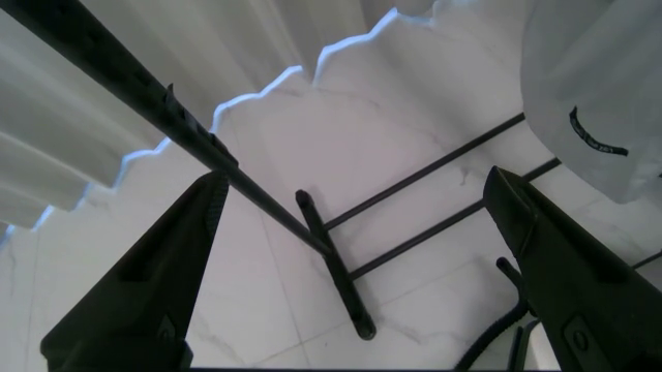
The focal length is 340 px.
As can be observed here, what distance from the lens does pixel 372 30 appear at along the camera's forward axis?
1.122 metres

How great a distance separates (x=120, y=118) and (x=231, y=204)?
45.2cm

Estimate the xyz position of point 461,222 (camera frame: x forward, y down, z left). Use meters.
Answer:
(0.769, 0.081, -0.310)

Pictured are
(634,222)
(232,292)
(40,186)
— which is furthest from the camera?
(40,186)

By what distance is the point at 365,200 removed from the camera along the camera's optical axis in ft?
2.824

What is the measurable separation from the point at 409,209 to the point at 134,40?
81.2 cm

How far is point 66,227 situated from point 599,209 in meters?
1.535

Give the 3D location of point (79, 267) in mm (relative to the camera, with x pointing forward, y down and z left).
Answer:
(1059, 253, 789)

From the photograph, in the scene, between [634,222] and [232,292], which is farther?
[232,292]

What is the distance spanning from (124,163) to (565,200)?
1310mm

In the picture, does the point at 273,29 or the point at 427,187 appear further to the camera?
the point at 273,29

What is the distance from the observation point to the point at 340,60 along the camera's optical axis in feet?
3.662

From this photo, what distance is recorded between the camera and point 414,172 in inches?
33.87

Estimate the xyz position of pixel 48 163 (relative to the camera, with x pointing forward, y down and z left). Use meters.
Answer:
(1.007, -0.073, 0.844)

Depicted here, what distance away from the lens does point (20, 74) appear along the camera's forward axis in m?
0.836

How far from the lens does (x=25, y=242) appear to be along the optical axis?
1.165m

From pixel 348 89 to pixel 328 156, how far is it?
24.7 centimetres

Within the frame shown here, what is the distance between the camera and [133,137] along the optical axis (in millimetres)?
1122

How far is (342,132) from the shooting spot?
3.223ft

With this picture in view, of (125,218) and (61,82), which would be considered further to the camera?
(125,218)

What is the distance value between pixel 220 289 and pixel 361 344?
396mm

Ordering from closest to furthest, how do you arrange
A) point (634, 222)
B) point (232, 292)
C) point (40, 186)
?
1. point (634, 222)
2. point (232, 292)
3. point (40, 186)

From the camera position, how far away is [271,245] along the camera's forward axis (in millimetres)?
900
